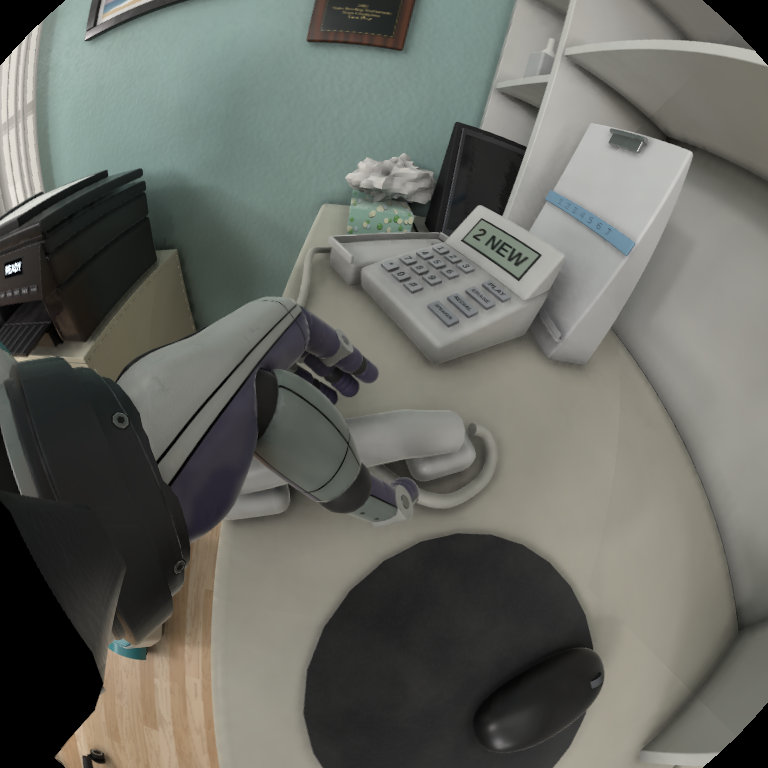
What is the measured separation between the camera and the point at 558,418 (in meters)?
0.285

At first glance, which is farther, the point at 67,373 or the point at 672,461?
the point at 672,461

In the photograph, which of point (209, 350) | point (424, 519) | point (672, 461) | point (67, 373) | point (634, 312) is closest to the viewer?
point (67, 373)

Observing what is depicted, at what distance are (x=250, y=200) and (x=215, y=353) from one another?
2.500 feet

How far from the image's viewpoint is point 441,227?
541mm

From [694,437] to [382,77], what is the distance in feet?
2.954

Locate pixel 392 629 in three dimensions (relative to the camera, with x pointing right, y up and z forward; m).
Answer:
(0.005, -0.146, 0.137)

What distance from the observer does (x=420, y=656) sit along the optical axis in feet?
0.415

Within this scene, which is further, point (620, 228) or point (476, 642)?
point (620, 228)

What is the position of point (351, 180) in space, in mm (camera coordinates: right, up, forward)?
(-62, 391, 484)

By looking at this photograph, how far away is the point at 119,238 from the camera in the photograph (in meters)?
0.407

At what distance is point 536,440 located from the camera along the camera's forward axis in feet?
0.853

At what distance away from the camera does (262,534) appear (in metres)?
0.167

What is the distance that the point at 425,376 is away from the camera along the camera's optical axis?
289 mm

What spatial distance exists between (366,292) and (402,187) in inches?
10.97

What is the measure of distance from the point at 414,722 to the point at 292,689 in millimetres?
75

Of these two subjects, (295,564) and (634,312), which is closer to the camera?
(295,564)

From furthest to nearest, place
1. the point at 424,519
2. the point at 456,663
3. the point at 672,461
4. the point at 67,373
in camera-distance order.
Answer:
the point at 672,461 → the point at 424,519 → the point at 456,663 → the point at 67,373

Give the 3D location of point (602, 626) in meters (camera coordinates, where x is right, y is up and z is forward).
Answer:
(0.178, -0.197, 0.140)

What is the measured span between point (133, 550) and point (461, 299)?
1.064ft

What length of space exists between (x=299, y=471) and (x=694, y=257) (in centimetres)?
61.9

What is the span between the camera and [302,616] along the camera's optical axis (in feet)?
0.451

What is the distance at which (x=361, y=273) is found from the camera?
357 millimetres
